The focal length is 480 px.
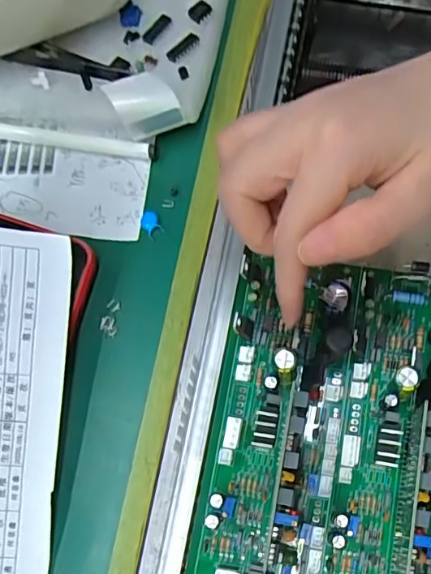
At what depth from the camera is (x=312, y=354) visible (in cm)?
24.8

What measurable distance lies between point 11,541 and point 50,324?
10.5 centimetres

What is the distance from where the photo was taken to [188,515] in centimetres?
21.7

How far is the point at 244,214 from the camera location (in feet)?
0.699

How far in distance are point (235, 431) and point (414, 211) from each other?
0.128 meters

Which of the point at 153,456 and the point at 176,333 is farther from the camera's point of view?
the point at 176,333

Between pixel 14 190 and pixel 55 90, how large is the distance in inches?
2.27

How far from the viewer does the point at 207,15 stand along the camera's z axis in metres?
0.318

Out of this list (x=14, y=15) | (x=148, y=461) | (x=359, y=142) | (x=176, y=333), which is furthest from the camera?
(x=14, y=15)

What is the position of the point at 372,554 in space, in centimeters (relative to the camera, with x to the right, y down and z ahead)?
(7.5, 12.8, 19.7)

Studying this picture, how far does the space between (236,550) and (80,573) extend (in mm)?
73

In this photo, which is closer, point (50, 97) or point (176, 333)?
point (176, 333)

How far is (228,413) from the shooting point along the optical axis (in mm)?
241

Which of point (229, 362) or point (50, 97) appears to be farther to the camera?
point (50, 97)

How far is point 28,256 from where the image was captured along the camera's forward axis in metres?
0.260

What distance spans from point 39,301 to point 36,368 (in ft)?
0.106

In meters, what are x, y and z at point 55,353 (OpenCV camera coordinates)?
(-0.075, 0.036, 0.246)

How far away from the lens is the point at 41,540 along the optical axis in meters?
0.212

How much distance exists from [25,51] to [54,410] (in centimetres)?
19.7

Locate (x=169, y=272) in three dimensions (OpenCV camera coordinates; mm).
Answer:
(-22, -2, 266)

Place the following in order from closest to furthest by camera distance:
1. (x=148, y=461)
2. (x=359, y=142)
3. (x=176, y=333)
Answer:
(x=359, y=142), (x=148, y=461), (x=176, y=333)

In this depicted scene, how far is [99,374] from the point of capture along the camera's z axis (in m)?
0.250

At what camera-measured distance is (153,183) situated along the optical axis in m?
0.295
